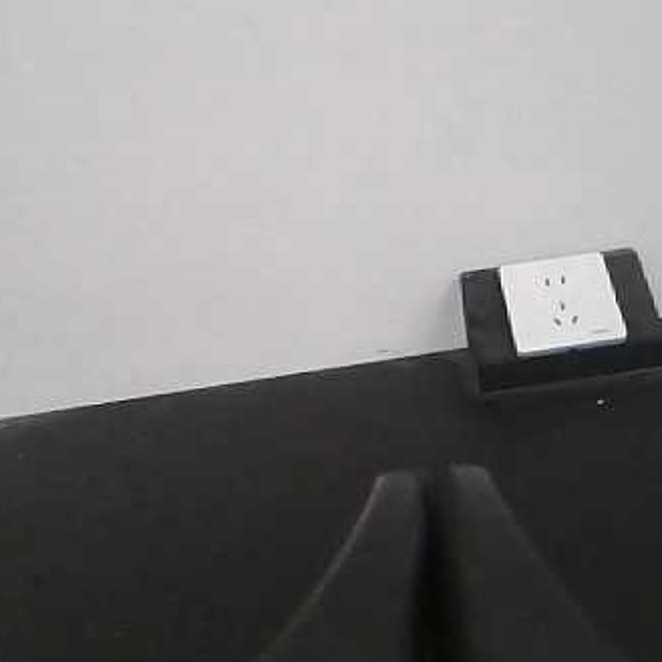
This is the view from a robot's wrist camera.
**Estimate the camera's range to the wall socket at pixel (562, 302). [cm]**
77 cm

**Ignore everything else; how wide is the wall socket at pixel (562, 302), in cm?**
9 cm

